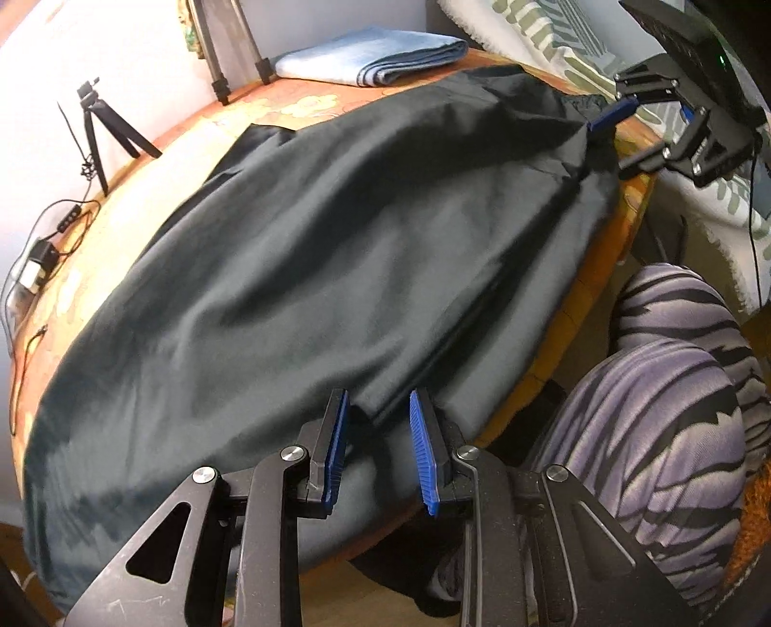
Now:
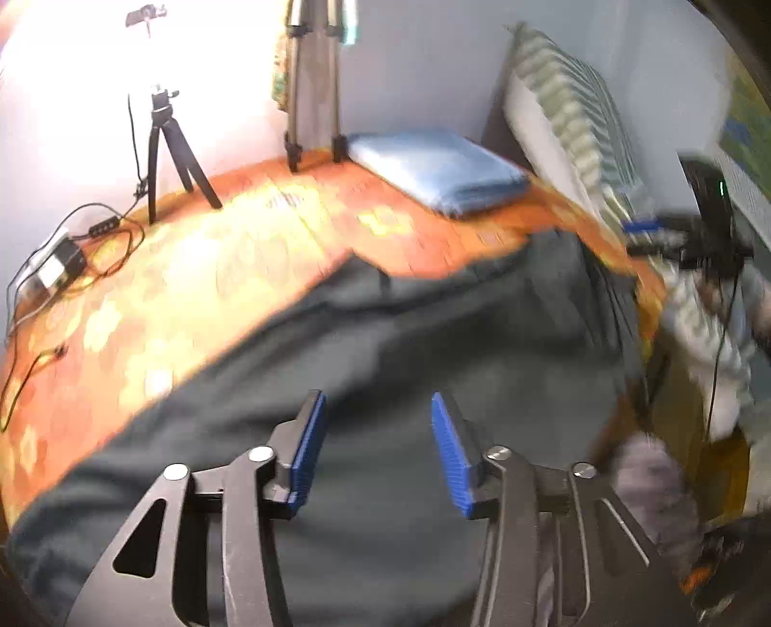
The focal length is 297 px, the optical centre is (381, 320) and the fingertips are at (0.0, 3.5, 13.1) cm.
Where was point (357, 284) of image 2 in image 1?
[258, 147]
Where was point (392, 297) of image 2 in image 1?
[292, 143]
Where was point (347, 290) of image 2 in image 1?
[249, 156]
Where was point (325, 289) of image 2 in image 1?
[229, 164]
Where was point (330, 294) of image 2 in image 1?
[234, 166]
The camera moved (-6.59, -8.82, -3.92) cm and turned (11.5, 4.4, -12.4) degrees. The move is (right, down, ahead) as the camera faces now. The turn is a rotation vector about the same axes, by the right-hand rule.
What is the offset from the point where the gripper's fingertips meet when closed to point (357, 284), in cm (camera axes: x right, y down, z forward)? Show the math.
In image 1: (258, 147)
Lens distortion: too large to triangulate
Depth: about 25.9 cm
Right of the camera = (x - centre x) * depth / focal length = (357 - 381) * 25.9 / 297 = -2.1 cm
Down from the camera = (y - centre y) * depth / focal length = (284 - 320) * 25.9 / 297 = -3.1 cm
Offset = (right, down, depth) - fingertips = (-2.1, -3.1, 25.9) - (0.0, 3.5, 13.1) = (-2.1, -6.6, 12.8) cm
Between the fingers? no
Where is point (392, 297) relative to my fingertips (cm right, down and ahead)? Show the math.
In image 1: (292, 143)
Lens distortion: too large to triangulate
Depth: about 24.8 cm
Right of the camera = (x - centre x) * depth / focal length = (392 - 381) * 24.8 / 297 = 0.9 cm
Down from the camera = (y - centre y) * depth / focal length = (297 - 320) * 24.8 / 297 = -1.9 cm
Offset = (right, down, depth) - fingertips = (0.9, -1.9, 24.8) - (0.0, 3.5, 13.1) = (0.9, -5.4, 11.7) cm
Between the fingers? no
